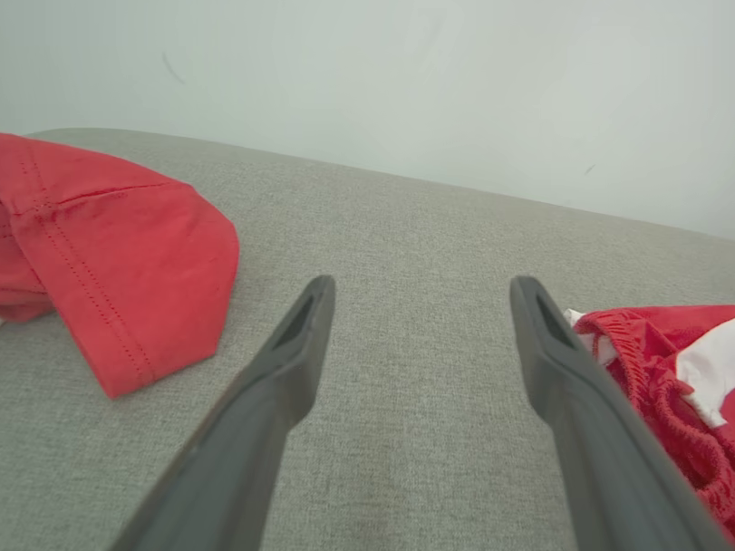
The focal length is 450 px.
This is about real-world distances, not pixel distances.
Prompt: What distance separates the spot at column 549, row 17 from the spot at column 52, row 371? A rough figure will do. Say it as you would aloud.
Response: Twenty-two inches

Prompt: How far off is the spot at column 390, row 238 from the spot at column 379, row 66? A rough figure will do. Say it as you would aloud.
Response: Twelve inches

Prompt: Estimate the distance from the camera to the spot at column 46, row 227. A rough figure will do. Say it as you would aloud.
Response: Eight inches

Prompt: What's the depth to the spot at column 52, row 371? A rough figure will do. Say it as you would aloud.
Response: Eight inches

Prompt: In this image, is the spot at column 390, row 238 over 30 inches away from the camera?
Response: No

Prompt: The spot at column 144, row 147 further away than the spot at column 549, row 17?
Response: No

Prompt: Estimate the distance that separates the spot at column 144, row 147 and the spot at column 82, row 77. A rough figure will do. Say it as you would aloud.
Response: Ten inches

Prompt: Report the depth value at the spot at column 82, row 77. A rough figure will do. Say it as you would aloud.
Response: Twenty-two inches

